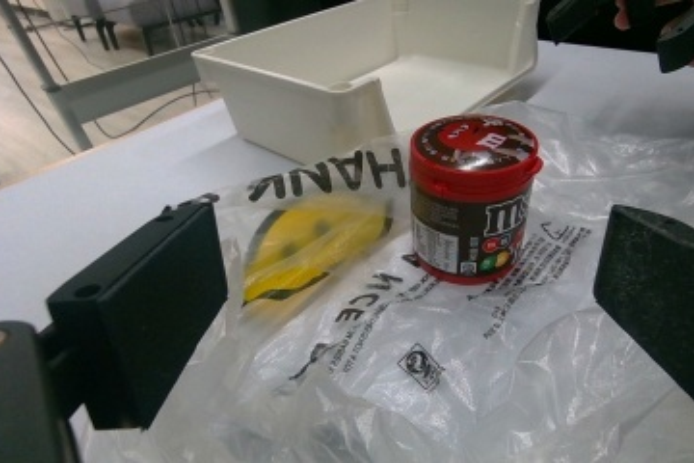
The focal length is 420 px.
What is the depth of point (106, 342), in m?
0.062
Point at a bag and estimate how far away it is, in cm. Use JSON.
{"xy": [436, 386], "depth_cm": 18.5}
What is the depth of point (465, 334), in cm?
19.8
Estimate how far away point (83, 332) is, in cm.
6.1
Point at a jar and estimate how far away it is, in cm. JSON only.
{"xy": [469, 199], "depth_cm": 19.8}
